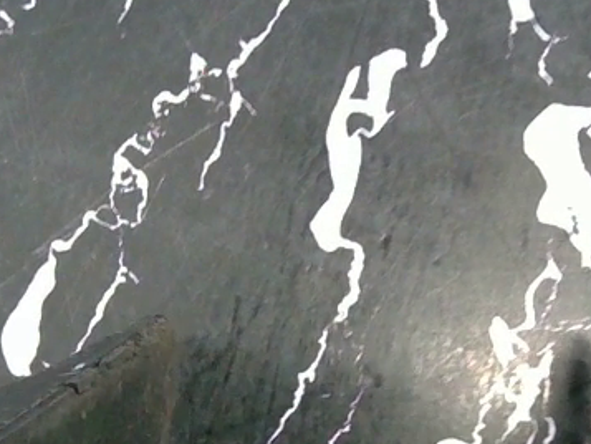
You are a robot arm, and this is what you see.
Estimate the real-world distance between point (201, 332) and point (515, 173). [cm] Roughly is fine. 8 cm.
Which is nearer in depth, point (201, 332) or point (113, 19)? Point (201, 332).
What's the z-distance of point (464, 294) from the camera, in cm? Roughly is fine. 16 cm.
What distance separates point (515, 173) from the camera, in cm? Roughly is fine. 16 cm.
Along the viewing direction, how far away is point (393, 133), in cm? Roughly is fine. 17 cm.
